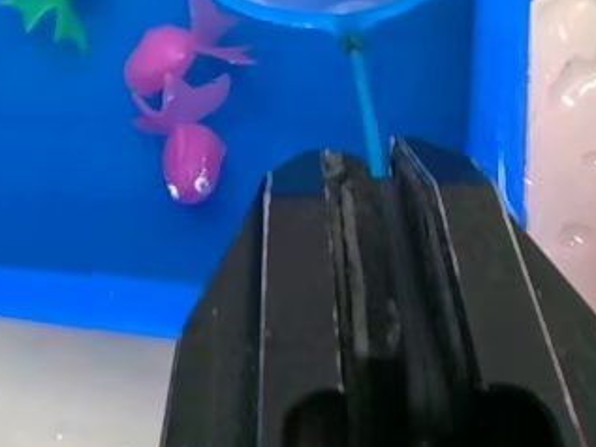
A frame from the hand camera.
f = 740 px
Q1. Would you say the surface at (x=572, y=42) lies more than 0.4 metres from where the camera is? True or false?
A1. false

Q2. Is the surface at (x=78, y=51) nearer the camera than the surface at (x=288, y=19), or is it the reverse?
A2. surface at (x=288, y=19)

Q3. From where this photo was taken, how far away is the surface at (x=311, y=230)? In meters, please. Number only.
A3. 0.070

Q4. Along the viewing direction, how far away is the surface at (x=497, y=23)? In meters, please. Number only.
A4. 0.152

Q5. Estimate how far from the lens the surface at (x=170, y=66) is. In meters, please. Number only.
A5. 0.210

